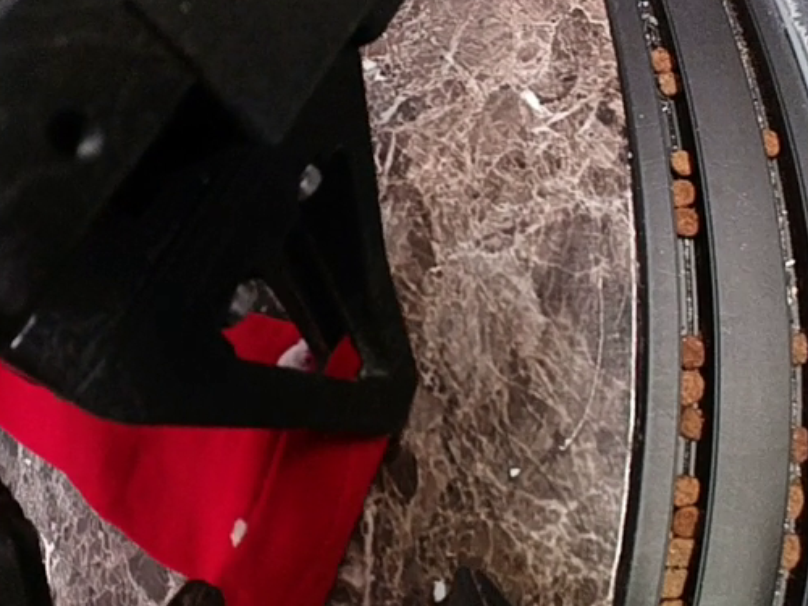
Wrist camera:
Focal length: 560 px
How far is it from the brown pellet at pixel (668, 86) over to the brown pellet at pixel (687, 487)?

roughly 110 millimetres

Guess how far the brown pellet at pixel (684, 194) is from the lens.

124 millimetres.

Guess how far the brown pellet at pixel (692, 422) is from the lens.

Somewhere near 110 millimetres.

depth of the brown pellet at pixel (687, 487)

That's 107 millimetres.

